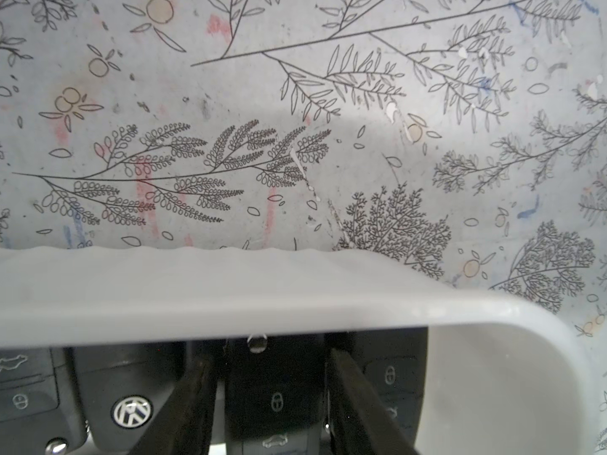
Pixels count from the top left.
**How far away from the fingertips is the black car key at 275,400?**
The distance from the fingertips to the black car key at 275,400 is 0.4 in.

